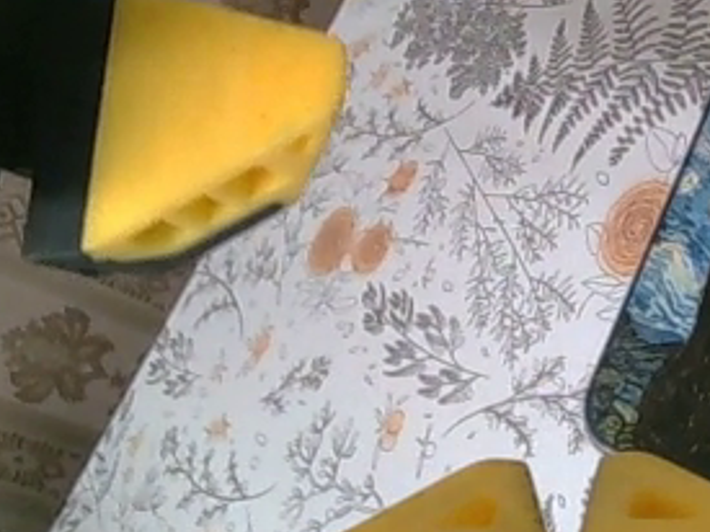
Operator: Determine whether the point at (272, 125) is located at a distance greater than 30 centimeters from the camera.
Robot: nope
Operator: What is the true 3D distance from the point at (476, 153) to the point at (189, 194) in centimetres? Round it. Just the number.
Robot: 29
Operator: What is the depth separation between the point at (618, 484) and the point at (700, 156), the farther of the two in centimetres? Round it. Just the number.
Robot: 17
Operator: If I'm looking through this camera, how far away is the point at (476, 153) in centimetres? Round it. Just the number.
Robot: 48
